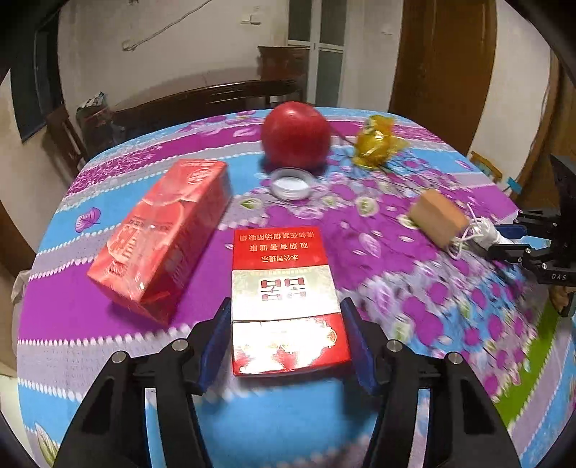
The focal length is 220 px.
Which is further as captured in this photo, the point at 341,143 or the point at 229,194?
the point at 341,143

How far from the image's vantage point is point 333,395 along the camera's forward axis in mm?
98

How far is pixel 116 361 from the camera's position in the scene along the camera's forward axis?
5.4 centimetres

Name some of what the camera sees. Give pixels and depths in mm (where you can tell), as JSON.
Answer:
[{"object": "glossy red apple", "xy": [295, 135], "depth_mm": 196}, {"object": "small clear lid", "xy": [291, 184]}, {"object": "long red carton", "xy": [162, 234], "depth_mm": 120}, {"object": "floral tablecloth", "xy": [450, 317], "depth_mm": 125}]

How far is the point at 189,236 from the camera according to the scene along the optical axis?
0.451 ft

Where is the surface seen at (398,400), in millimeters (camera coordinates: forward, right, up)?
(46, 32, -44)

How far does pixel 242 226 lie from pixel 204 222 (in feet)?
0.11

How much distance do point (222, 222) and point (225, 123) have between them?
0.26 metres

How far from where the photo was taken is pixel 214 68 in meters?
1.30

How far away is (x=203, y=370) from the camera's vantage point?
2.52 inches

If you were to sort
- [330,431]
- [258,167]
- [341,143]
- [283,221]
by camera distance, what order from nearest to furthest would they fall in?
[330,431], [283,221], [258,167], [341,143]

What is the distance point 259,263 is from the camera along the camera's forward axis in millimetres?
118

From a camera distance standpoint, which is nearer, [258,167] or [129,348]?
[129,348]

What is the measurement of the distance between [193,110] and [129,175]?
644 millimetres

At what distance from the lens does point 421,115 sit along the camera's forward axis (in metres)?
1.41

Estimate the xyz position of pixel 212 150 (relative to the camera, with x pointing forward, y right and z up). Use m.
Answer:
(0.264, -0.100, 0.126)

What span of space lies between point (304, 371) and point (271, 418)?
0.121 ft

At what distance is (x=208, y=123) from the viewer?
1.115 feet
